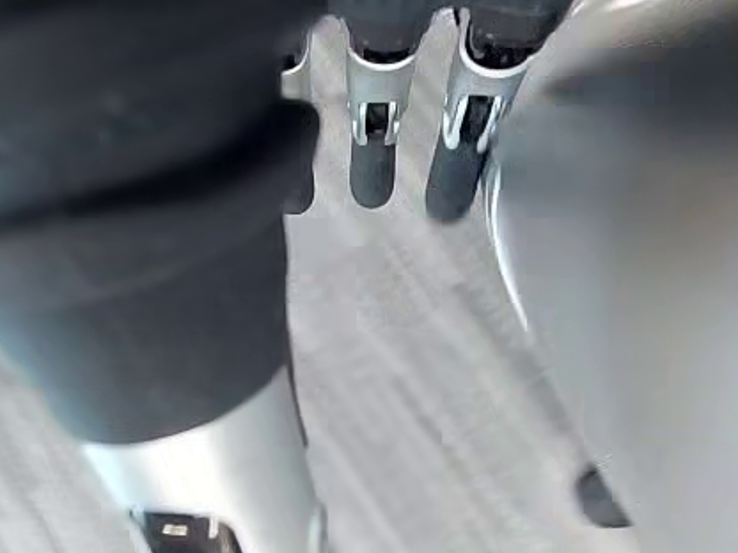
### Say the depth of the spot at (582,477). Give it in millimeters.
570 millimetres.

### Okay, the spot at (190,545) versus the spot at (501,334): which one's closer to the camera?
The spot at (190,545).

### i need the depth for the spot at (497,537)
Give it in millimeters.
598 millimetres.

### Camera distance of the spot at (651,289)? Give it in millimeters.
75 millimetres.

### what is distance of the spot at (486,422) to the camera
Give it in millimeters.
590 millimetres.

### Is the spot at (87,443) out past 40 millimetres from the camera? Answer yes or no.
Yes.

